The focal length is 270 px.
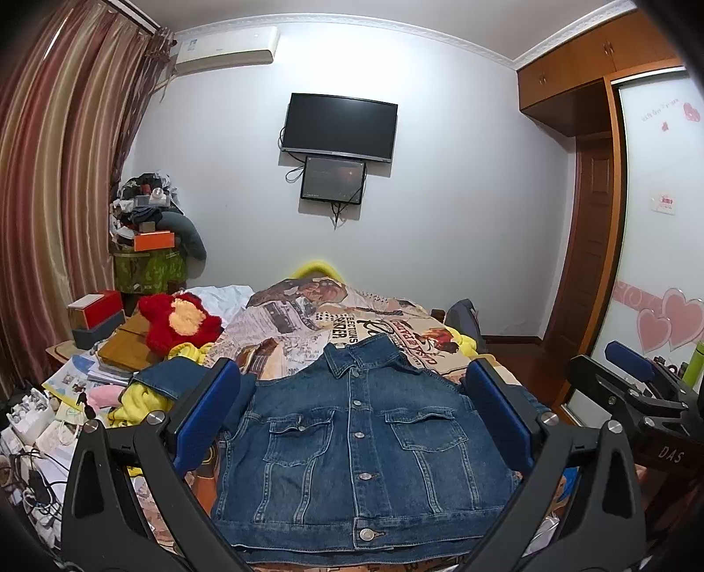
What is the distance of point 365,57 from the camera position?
1487mm

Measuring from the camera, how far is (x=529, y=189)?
1.81 metres

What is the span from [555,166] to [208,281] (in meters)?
3.12

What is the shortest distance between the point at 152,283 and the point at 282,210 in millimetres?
1020

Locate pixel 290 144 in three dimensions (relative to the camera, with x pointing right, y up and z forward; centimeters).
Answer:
(-41.6, 93.2, 160.4)

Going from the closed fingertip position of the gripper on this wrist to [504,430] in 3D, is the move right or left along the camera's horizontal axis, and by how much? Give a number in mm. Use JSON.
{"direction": "right", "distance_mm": 52}

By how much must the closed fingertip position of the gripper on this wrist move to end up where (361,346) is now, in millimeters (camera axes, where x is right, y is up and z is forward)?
(21, -123, 534)

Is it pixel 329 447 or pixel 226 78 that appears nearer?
pixel 329 447

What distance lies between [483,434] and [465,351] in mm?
467

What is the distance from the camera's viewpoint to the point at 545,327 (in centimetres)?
209.9

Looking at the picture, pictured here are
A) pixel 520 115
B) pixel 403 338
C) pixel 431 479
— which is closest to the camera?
pixel 431 479

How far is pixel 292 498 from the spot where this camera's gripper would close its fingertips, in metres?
0.30

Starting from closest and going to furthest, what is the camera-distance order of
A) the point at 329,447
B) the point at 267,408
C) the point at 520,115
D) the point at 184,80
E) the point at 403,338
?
the point at 329,447 → the point at 267,408 → the point at 403,338 → the point at 184,80 → the point at 520,115

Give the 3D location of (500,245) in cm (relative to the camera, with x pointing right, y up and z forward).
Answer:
(118.8, 30.7, 192.3)

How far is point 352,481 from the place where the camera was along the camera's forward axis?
291 mm

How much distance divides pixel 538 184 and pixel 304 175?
1.92 metres

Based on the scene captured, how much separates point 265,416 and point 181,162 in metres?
2.01

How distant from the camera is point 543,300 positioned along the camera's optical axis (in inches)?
82.07

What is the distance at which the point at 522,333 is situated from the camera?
216.7 cm

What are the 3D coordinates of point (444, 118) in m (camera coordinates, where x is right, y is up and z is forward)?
(0.676, 1.223, 1.645)

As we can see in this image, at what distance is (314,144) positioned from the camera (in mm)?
1612

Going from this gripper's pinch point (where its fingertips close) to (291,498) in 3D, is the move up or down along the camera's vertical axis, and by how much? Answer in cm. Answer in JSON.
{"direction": "down", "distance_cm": 25.3}

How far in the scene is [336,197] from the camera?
5.602ft

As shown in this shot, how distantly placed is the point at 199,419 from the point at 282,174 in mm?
1878

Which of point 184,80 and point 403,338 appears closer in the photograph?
point 403,338

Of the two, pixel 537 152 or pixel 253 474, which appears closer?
pixel 253 474

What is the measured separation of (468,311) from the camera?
6.127 ft
